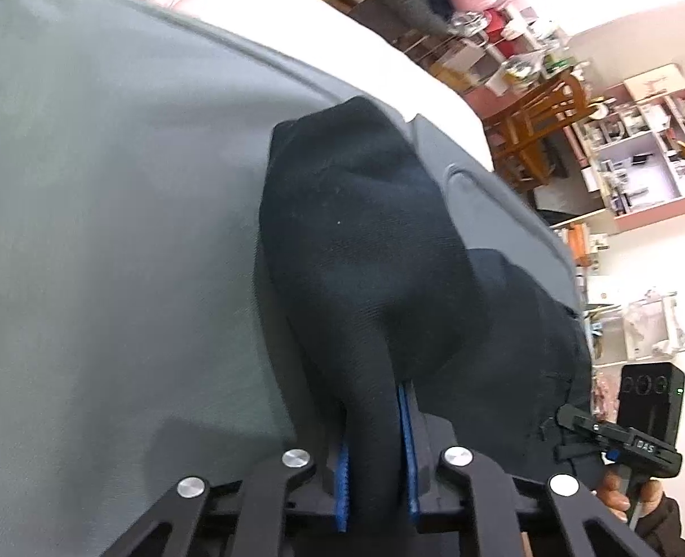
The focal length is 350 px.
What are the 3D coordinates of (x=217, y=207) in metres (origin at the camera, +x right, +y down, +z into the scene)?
(-0.057, -0.033, 0.149)

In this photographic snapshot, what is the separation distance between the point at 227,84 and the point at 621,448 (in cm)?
40.0

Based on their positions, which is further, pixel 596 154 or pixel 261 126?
pixel 596 154

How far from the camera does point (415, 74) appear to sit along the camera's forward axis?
0.947 metres

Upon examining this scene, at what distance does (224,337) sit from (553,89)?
2.080 m

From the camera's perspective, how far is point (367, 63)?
0.800m

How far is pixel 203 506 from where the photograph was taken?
0.060 metres

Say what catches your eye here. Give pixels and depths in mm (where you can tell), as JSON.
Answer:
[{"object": "dark pants", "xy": [369, 253], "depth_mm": 120}, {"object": "dark puffy sleeve", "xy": [668, 535]}]

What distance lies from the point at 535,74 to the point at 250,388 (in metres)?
2.152

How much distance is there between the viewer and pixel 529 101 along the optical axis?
1612mm

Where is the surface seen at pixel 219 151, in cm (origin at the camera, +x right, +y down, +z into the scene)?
(-6.1, -6.2, 15.5)

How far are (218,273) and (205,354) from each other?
0.035 meters

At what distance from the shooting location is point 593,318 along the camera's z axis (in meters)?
1.905

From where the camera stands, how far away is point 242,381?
0.446ft

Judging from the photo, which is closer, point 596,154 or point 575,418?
point 575,418

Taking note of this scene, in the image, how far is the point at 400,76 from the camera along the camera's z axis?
880 mm

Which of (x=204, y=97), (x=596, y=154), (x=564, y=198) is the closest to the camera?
(x=204, y=97)

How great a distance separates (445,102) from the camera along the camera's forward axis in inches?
39.86
